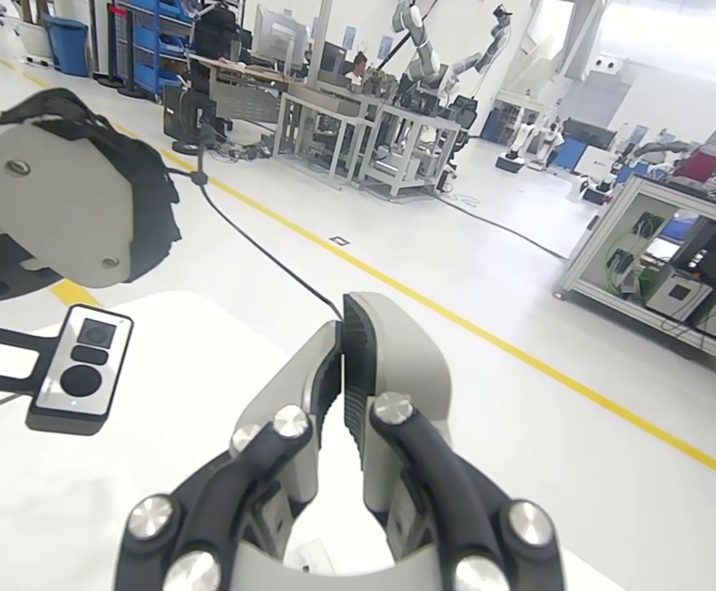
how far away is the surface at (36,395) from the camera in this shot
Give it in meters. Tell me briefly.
0.18 m or so.
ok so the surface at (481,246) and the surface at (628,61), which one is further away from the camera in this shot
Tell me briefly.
The surface at (628,61).
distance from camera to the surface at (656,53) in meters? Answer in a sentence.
That's 5.33 m.
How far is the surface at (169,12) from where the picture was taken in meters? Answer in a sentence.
It's roughly 4.15 m from the lens.
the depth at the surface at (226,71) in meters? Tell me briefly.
3.65 m, roughly.
